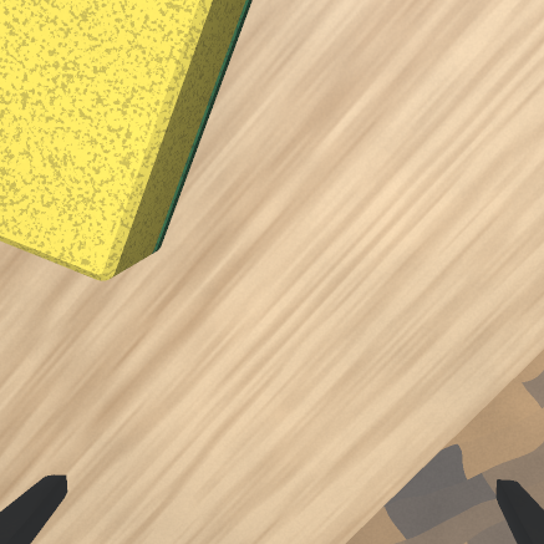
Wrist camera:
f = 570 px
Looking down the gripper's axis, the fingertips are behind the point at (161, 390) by 38 mm.
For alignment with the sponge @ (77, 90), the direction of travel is left.
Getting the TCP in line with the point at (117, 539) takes 56 mm left and 43 mm down.
